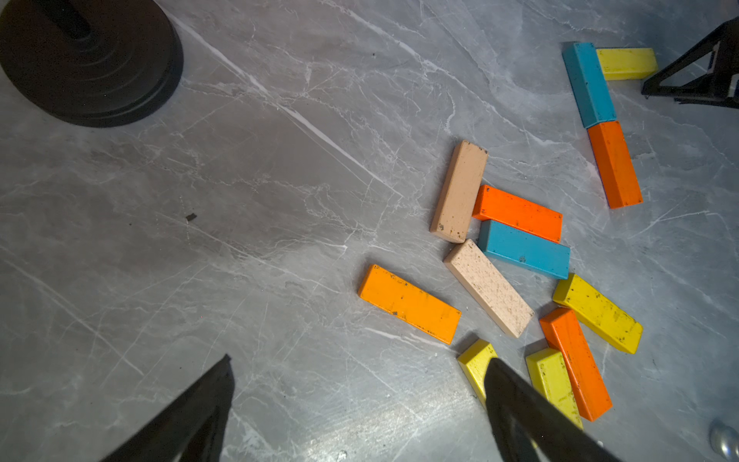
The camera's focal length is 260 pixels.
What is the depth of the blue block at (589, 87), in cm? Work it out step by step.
Real size ≈ 9.0 cm
Edges: (576, 43), (600, 122)
Apparent size = √((600 - 576)² + (122 - 43)²) = 83 px
Distance from the camera = focal length × real size / apparent size = 260 × 9.0 / 83 = 28.2 cm
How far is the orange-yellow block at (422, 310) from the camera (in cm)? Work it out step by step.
Real size ≈ 8.7 cm
Edges: (364, 279), (456, 328)
Apparent size = √((456 - 364)² + (328 - 279)²) = 104 px
Distance from the camera = focal length × real size / apparent size = 260 × 8.7 / 104 = 21.8 cm
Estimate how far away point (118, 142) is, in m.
0.199
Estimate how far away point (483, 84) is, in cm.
27.5
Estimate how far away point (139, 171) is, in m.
0.199
